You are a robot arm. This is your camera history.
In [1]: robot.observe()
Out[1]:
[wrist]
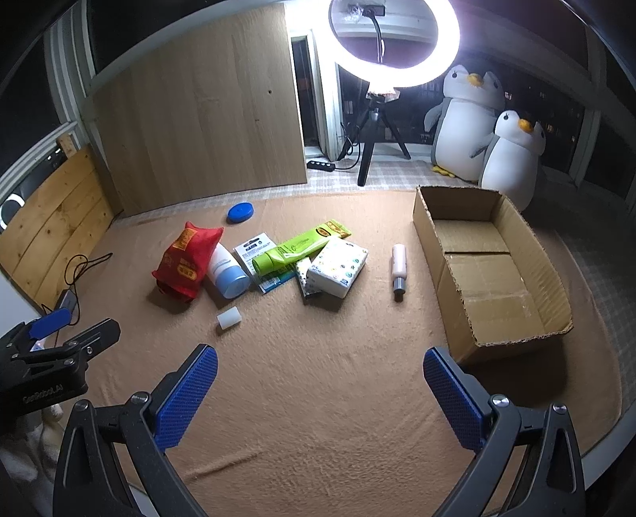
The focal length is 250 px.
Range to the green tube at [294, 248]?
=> The green tube at [294, 248] sits 13.6 in from the camera.
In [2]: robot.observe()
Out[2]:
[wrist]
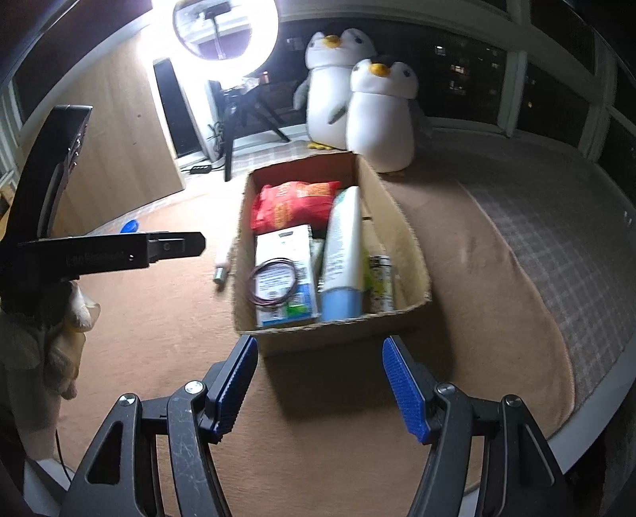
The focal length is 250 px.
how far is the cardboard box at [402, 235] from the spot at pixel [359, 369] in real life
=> Going straight from the spot at pixel [359, 369] to the cardboard box at [402, 235] covers 5.7 in.
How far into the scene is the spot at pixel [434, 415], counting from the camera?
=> The distance from the camera to the spot at pixel [434, 415] is 2.6 in.
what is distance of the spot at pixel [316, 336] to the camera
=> In this image, the depth of the spot at pixel [316, 336] is roughly 7.7 in.
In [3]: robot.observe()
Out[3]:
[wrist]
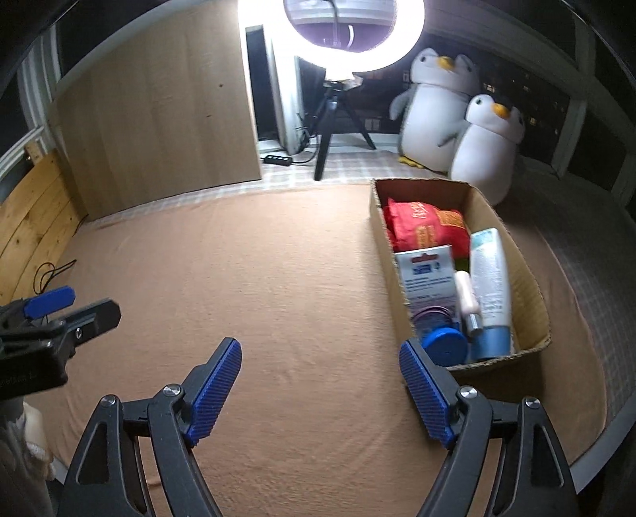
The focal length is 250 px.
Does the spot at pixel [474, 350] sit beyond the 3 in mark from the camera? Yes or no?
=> yes
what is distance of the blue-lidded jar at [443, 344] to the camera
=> The blue-lidded jar at [443, 344] appears at a camera distance of 7.8 in.
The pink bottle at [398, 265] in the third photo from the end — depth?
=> Looking through the camera, the pink bottle at [398, 265] in the third photo from the end is about 12.0 in away.
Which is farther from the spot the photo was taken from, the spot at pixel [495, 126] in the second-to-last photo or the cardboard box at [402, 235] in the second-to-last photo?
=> Seen from the camera, of the spot at pixel [495, 126] in the second-to-last photo and the cardboard box at [402, 235] in the second-to-last photo the further one is the spot at pixel [495, 126] in the second-to-last photo.
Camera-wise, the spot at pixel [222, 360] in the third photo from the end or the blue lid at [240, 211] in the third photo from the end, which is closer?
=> Between the spot at pixel [222, 360] in the third photo from the end and the blue lid at [240, 211] in the third photo from the end, the lens is nearest to the spot at pixel [222, 360] in the third photo from the end.
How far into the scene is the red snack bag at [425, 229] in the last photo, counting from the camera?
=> The red snack bag at [425, 229] in the last photo has a depth from the camera of 10.3 in.
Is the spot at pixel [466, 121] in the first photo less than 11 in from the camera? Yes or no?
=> no
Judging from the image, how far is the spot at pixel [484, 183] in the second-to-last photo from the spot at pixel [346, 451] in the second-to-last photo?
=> The 3D distance between the spot at pixel [484, 183] in the second-to-last photo and the spot at pixel [346, 451] in the second-to-last photo comes to 19.5 in.
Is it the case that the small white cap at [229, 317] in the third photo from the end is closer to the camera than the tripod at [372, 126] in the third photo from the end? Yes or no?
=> yes
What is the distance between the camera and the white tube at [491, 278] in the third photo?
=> The depth of the white tube at [491, 278] in the third photo is 8.0 in.
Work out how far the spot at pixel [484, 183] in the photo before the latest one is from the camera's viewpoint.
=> The spot at pixel [484, 183] in the photo before the latest one has a depth from the camera of 14.9 in.
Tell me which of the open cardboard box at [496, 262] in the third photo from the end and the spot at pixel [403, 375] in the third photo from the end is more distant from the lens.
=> Comparing the open cardboard box at [496, 262] in the third photo from the end with the spot at pixel [403, 375] in the third photo from the end, the object at greater depth is the open cardboard box at [496, 262] in the third photo from the end.
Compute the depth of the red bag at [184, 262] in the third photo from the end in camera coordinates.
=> The red bag at [184, 262] in the third photo from the end has a depth from the camera of 12.0 in.
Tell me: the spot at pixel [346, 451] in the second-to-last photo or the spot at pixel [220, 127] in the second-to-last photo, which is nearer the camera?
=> Of the spot at pixel [220, 127] in the second-to-last photo and the spot at pixel [346, 451] in the second-to-last photo, the one nearer the lens is the spot at pixel [346, 451] in the second-to-last photo.
